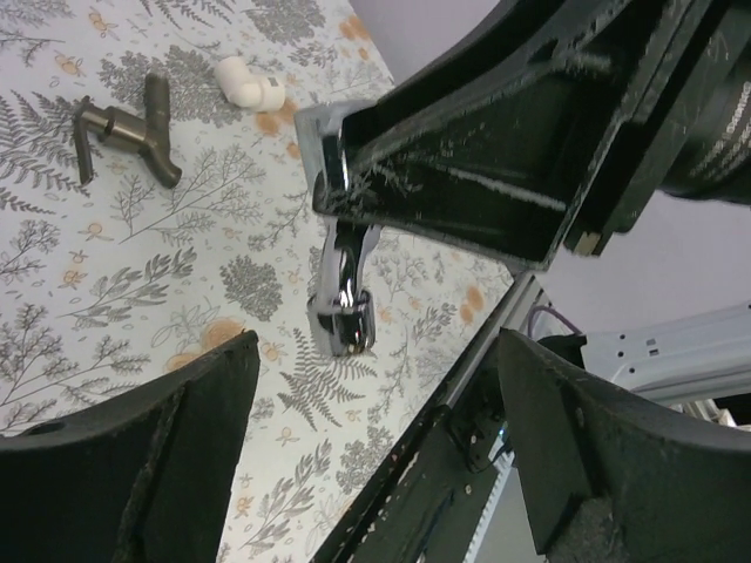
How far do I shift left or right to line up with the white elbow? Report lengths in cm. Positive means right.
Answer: -12.9
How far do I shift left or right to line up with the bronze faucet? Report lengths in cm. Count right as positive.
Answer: -19.5
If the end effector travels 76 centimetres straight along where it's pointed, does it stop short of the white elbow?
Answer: Nope.
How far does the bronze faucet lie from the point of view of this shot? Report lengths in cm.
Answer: 34.9
